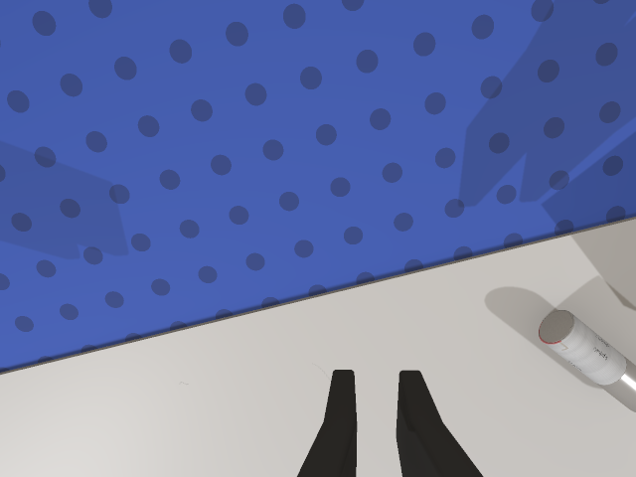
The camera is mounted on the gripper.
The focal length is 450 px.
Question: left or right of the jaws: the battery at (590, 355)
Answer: Right.

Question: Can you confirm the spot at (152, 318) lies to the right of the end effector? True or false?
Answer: False.

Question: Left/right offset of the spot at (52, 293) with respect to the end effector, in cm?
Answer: 11.4 centimeters left.

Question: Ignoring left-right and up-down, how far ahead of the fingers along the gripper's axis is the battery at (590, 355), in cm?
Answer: About 3.8 centimeters.

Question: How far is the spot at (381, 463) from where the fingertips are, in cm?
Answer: About 8.6 centimeters.

